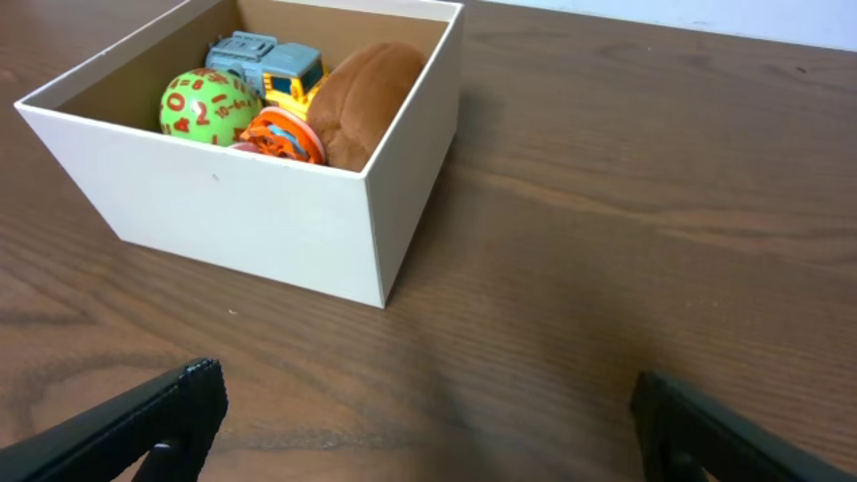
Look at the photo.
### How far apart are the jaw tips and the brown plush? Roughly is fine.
21 cm

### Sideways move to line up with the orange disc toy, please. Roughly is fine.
9 cm left

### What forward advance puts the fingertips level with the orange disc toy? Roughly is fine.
19 cm

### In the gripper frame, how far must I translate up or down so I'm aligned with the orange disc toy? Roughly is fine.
2 cm up

